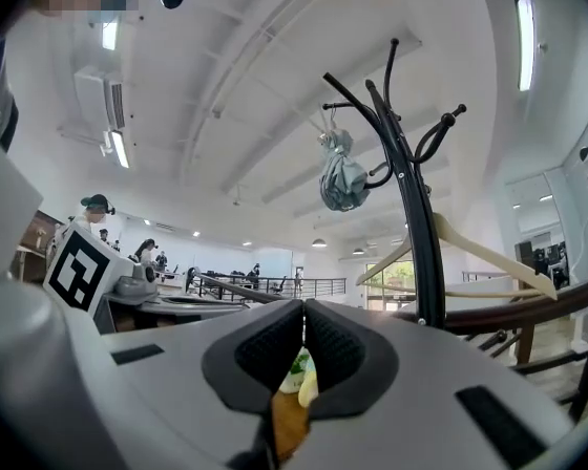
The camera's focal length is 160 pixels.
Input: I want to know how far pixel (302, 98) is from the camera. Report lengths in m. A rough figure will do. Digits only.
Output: 1.9
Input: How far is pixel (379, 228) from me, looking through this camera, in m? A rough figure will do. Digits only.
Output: 5.7
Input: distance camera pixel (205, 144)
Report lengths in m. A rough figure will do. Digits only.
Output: 2.8
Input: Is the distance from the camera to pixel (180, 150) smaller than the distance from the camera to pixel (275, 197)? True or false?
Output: True.
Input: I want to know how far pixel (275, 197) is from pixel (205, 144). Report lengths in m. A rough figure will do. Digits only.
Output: 2.4
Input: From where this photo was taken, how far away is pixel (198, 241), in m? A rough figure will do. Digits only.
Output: 4.7
